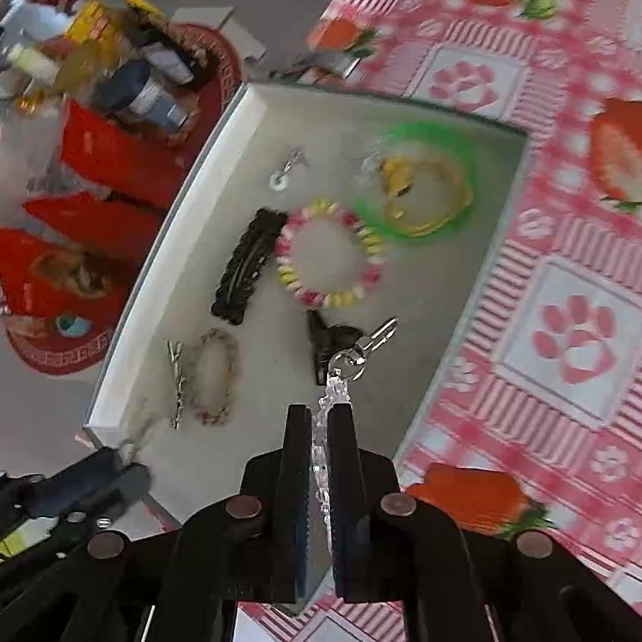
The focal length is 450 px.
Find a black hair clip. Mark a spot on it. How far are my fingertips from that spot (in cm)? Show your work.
Where the fingertips would meet: pixel (318, 429), depth ≈ 12.9 cm
Black hair clip: pixel (256, 246), depth ≈ 28.5 cm
Ahead = object depth − fingertip depth = 28.5 − 12.9 = 15.6 cm
Right of the fingertips ≈ -3.9 cm
Down from the fingertips ≈ -7.6 cm
Total distance = √(ahead² + right² + down²) = √(15.6² + (-3.9)² + (-7.6)²) = 17.8 cm
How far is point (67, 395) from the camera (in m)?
1.250
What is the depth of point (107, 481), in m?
0.199
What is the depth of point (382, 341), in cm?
24.1
